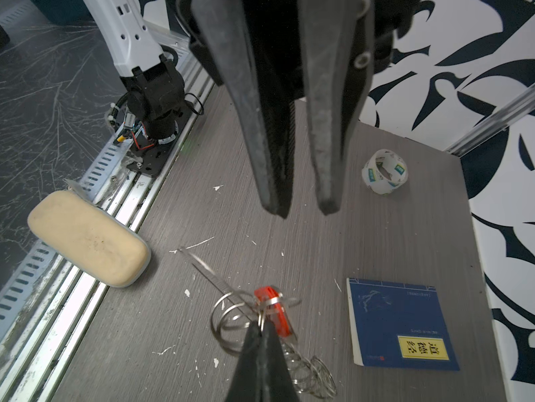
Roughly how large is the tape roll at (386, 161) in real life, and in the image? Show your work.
True span ≈ 10.2 cm
Opposite edges: (370, 188), (399, 157)
Apparent span = √((399 − 370)² + (188 − 157)²) = 42 px
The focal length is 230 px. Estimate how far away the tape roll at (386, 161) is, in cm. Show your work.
Distance = focal length × true span ÷ apparent span = 230 × 10.2 ÷ 42 = 55.9 cm
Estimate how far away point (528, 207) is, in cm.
48.3
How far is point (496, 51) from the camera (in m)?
0.484
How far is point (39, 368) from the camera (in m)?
0.298
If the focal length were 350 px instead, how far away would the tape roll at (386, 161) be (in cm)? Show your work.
Distance = focal length × true span ÷ apparent span = 350 × 10.2 ÷ 42 = 85.0 cm
